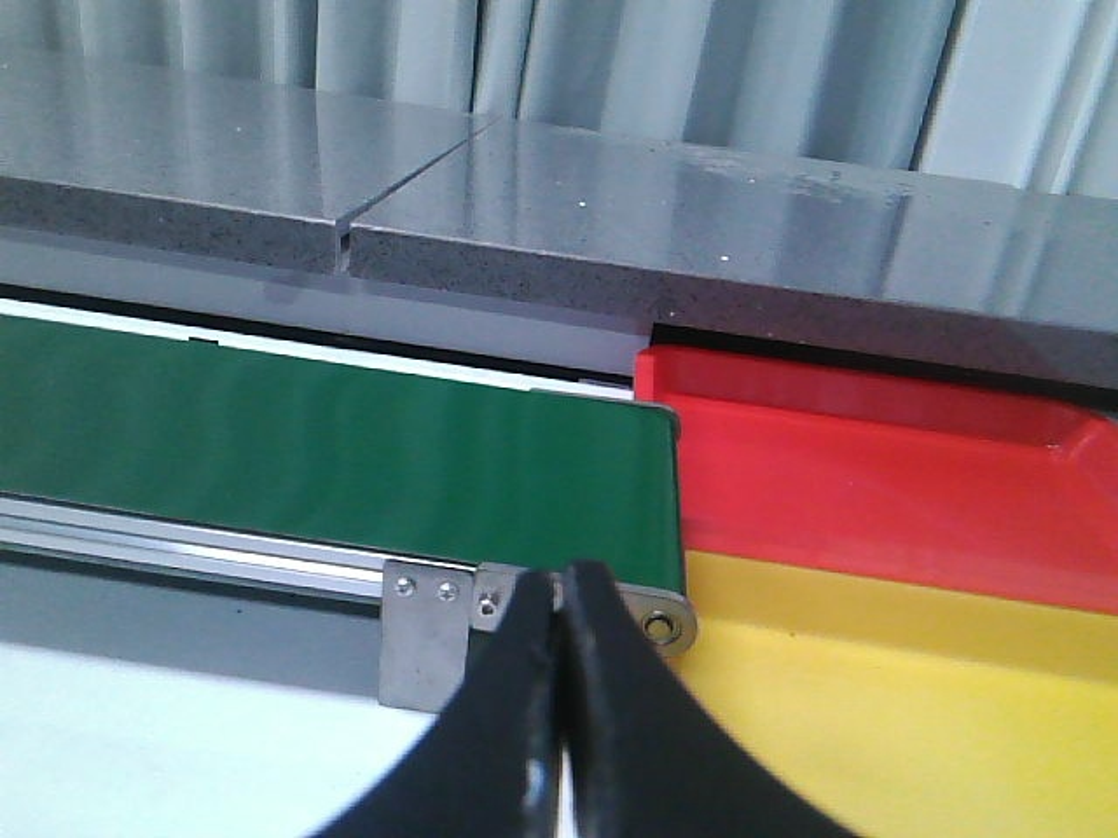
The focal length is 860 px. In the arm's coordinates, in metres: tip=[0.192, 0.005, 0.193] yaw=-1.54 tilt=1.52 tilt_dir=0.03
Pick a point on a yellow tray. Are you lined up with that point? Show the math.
Yellow tray: at (921, 711)
Where the gripper would land if it went straight down: below the picture
Error right in the picture ≈ 0.165 m
Error up in the picture ≈ 0.187 m
Picture right, in the arm's axes = (cos(yaw), sin(yaw)) = (cos(-1.54), sin(-1.54)) = (0.031, -1.000)
Picture up, in the arm's axes = (-sin(yaw), cos(yaw)) = (1.000, 0.031)
Move = error right × picture right + error up × picture up = 0.165 × (0.031, -1.000) + 0.187 × (1.000, 0.031) = (0.192, -0.159) m
New position = tip + move = (0.192, 0.005) + (0.192, -0.159) = (0.384, -0.154) m
Length of the move = √(0.192² + (-0.159)²) = 0.249 m
Lined up (within 0.02 m)? 0.249 ≥ 0.02, so no
